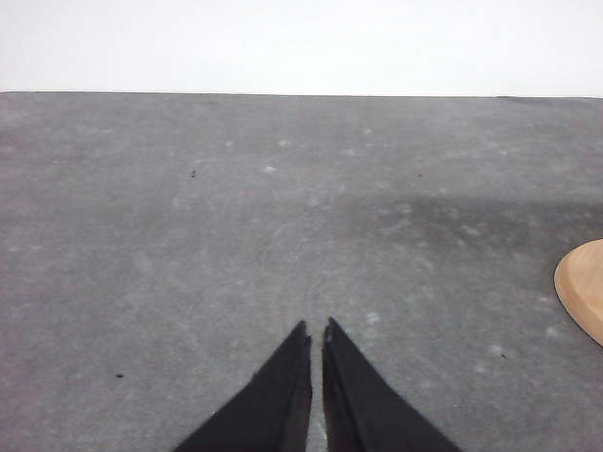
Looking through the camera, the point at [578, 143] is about 561 millimetres away.
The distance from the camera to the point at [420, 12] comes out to 643 millimetres.
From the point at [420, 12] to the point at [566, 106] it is 275 millimetres.
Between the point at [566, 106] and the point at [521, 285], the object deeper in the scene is the point at [566, 106].
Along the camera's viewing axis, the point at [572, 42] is 677 millimetres out.
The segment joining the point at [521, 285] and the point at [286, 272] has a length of 172 millimetres.
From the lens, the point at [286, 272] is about 330 millimetres away.
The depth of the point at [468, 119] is 631 millimetres.
